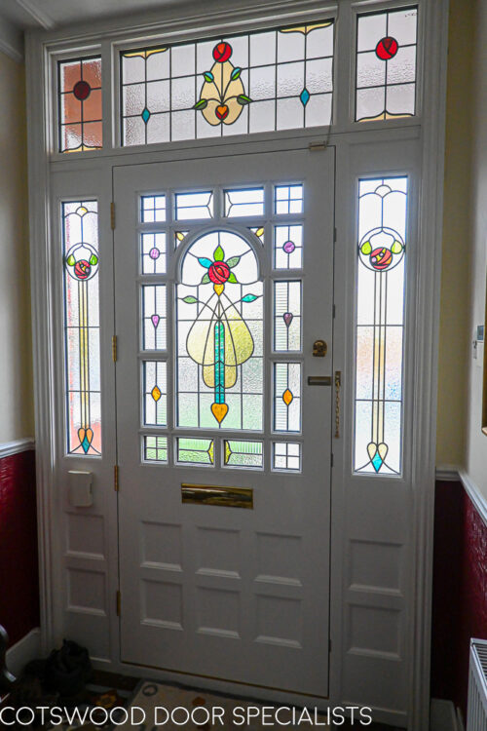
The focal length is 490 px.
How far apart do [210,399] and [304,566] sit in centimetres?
81

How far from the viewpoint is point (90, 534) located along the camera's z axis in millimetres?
2322

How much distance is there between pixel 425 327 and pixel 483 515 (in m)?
0.73

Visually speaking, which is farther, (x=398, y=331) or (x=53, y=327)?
(x=53, y=327)

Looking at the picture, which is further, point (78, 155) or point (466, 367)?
point (78, 155)

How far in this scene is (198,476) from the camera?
2160mm

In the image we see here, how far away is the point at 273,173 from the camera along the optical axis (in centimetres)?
202

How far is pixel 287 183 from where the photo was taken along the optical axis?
202 cm

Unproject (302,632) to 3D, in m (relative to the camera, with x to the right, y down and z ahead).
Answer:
(0.25, 1.12, 2.07)

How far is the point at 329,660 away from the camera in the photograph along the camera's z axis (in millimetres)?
2047

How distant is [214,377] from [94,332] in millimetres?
613

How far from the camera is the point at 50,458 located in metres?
2.32

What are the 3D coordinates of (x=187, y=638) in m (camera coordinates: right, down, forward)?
(-0.25, 1.23, 2.21)

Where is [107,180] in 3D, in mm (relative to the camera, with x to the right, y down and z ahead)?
(-606, -823, 2195)

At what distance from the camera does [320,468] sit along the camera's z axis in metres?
2.03

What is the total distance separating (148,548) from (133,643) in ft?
1.50

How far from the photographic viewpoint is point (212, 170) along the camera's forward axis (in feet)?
6.82

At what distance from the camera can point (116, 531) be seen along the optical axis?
2273 millimetres

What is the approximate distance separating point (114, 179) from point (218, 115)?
1.75 ft

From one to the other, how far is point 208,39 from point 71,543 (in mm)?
2340
